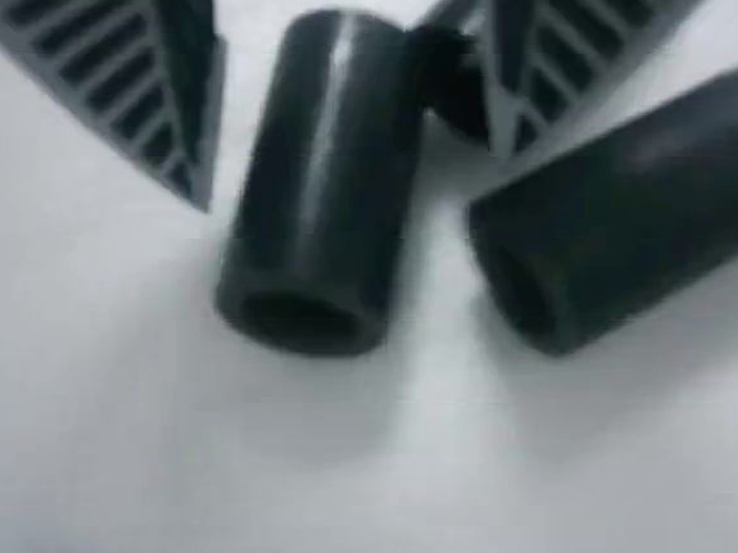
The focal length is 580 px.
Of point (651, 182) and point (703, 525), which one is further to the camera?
point (703, 525)

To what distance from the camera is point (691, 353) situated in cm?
14.2

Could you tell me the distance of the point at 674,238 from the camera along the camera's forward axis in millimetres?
105

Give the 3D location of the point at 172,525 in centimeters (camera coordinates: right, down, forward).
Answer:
(-5.3, 6.7, 15.8)

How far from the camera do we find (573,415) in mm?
154

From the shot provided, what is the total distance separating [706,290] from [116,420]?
15.4 centimetres

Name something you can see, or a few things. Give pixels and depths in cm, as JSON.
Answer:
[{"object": "black sleeve", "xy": [320, 178], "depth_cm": 10.7}]

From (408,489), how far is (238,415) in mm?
54

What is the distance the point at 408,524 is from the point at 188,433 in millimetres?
69

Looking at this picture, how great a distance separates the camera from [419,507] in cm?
17.2

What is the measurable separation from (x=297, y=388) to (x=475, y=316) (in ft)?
0.174

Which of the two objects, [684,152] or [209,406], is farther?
[209,406]

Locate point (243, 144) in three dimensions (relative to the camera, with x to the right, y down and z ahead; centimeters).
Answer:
(-2.9, -3.1, 13.5)

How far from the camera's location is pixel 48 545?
0.507ft

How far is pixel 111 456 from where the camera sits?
15.9cm

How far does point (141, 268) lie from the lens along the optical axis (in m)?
0.149

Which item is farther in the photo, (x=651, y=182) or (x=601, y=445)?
(x=601, y=445)

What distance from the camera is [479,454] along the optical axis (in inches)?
6.45
